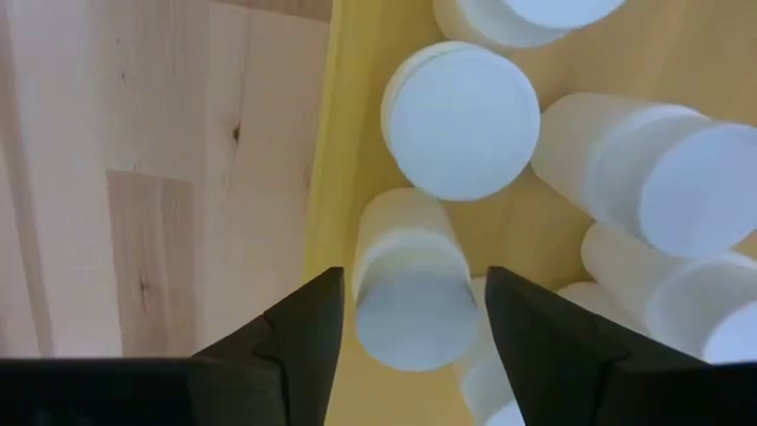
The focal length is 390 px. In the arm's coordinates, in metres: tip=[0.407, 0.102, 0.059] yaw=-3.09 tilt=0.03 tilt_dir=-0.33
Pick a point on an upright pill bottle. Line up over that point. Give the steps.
Upright pill bottle: at (405, 297)
Spot straight below the gripper: (417, 280)
Offset right in the picture ~ -0.004 m
Offset up in the picture ~ -0.004 m
Picture right, in the arm's axes = (cos(yaw), sin(yaw)) = (cos(-3.09), sin(-3.09)) = (-0.999, -0.052)
Picture up, in the arm's axes = (-sin(yaw), cos(yaw)) = (0.052, -0.999)
Move = offset right * picture right + offset up * picture up = -0.004 * (-0.999, -0.052) + (-0.004) * (0.052, -0.999) = (0.004, 0.004) m
Goal = tip + move = (0.407, 0.102) + (0.004, 0.004) = (0.411, 0.106) m
Distance to move = sqrt(0.004**2 + 0.004**2) = 0.006 m
Lined up to begin with (within 0.02 m)? 0.006 < 0.02, so yes
